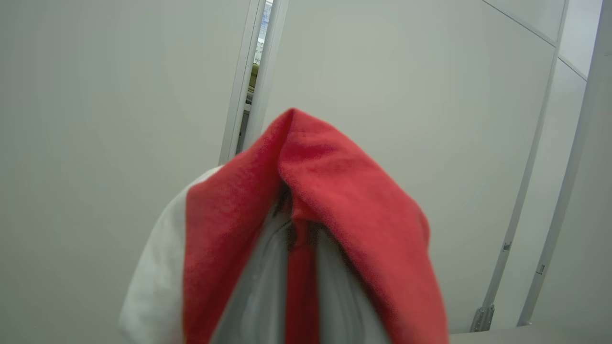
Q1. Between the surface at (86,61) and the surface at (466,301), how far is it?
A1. Somewhere around 54.0 in.

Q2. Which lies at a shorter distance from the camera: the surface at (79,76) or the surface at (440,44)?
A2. The closer one is the surface at (79,76).

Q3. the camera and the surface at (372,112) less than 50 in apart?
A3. Yes.

